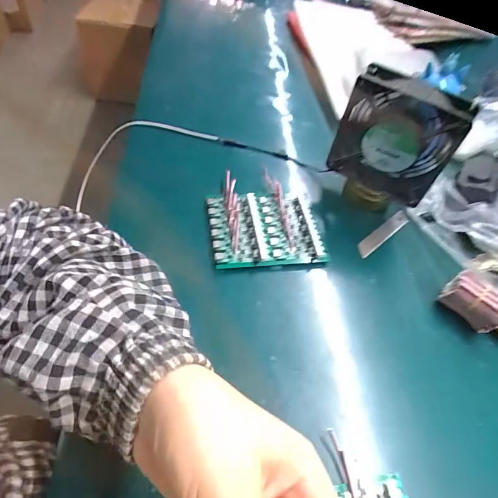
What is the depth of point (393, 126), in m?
0.38
